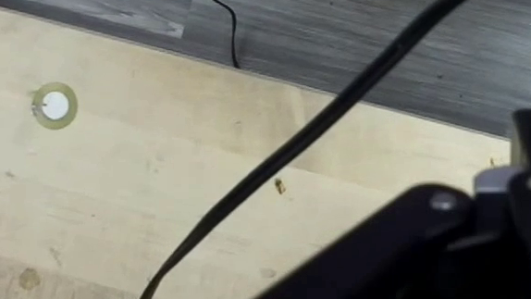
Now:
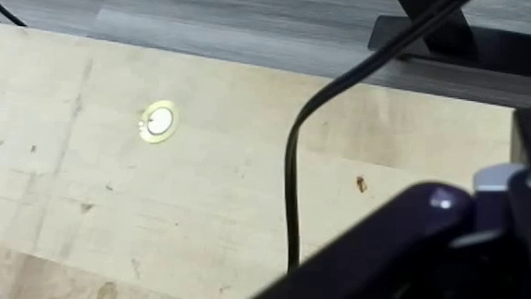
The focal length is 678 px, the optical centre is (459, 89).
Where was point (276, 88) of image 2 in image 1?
[182, 79]
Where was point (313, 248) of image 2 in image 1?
[236, 245]
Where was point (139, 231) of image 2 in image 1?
[52, 221]
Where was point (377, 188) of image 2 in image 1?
[296, 190]
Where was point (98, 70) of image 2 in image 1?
out of view
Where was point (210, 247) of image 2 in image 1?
[131, 239]
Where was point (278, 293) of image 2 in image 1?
on the gripper
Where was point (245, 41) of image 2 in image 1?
out of view
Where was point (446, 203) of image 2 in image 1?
on the gripper
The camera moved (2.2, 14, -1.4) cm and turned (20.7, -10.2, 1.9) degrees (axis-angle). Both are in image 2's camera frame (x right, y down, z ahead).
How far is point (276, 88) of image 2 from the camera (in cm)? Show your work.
Same point in image 1: (182, 79)
Lens distortion: small
Corrected for the turn = (182, 79) rotated by (-20.7, 10.2, -1.9) degrees = (307, 335)
Parallax in y = 335 - 88 = 247 px
Pixels from centre = 335 - 89 = 246 px
Depth = (focal length × move down - pixels from centre × move ahead) / parallax = (678 × 14 - 246 × (-1.4)) / 247 = (9492 - (-344.4)) / 247 = 9836.4 / 247 = 39.8 cm
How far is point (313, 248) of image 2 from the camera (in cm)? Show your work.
Same point in image 1: (236, 245)
Lens distortion: small
Corrected for the turn = (236, 245) rotated by (-20.7, 10.2, -1.9) degrees = (349, 533)
Parallax in y = 533 - 248 = 285 px
Pixels from centre = 533 - 89 = 444 px
Depth = (focal length × move down - pixels from centre × move ahead) / parallax = (678 × 14 - 444 × (-1.4)) / 285 = (9492 - (-621.6)) / 285 = 10113.6 / 285 = 35.5 cm
